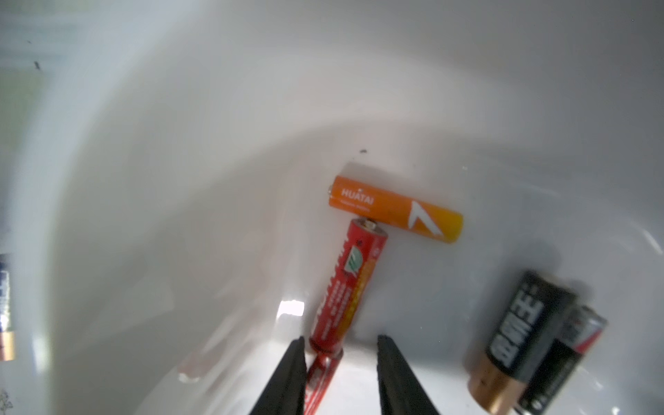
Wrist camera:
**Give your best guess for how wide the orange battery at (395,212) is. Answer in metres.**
Around 0.011 metres, I'd say.

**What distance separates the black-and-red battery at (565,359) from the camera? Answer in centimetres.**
Maybe 8.2 centimetres.

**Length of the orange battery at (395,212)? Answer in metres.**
0.048 metres, roughly.

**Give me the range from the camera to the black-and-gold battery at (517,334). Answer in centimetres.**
8.3 centimetres or so.

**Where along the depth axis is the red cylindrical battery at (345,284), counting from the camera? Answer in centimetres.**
Its depth is about 8.5 centimetres.

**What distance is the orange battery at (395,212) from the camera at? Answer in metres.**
0.082 metres or so.

